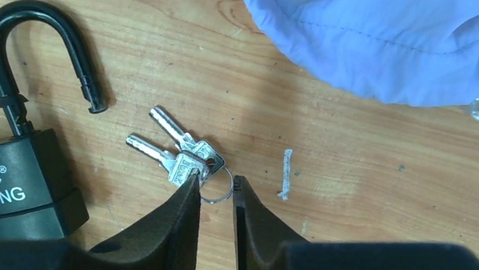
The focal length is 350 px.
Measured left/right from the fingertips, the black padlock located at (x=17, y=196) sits 8.6 centimetres left.
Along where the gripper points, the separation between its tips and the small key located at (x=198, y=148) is 1.6 centimetres.
